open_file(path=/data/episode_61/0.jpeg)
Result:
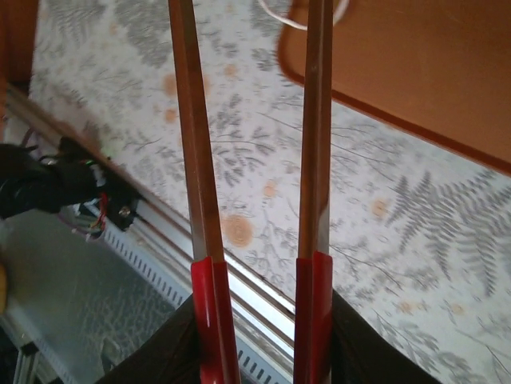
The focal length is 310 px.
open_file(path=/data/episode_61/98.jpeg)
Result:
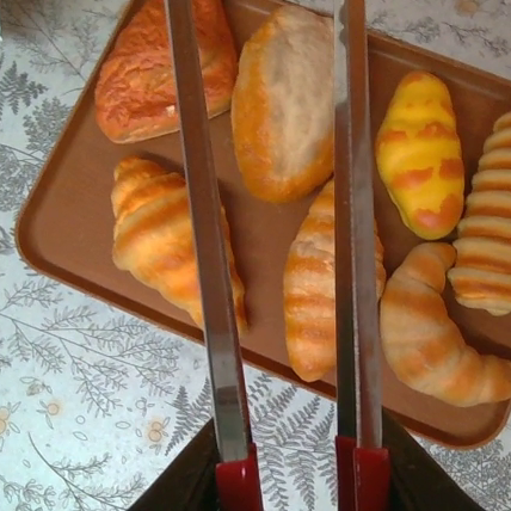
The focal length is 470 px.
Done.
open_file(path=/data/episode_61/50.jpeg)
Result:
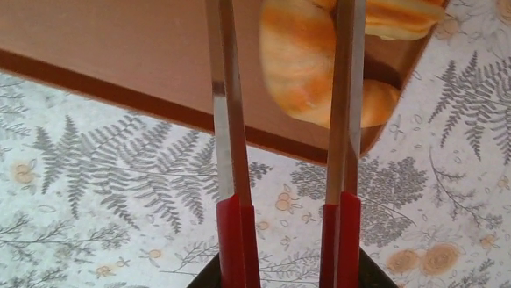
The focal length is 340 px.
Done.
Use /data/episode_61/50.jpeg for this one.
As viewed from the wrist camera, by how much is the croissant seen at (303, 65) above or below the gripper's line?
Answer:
Offset is 0.027 meters up.
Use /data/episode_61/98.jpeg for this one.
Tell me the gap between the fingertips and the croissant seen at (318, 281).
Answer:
About 0.200 meters from the croissant seen at (318, 281).
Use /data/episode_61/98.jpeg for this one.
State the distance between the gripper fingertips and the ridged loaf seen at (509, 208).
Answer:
Around 0.265 meters to the ridged loaf seen at (509, 208).
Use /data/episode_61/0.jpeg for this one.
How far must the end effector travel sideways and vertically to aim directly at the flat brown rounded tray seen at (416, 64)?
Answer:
Adjust 0.128 meters to the right and 0.053 meters up.
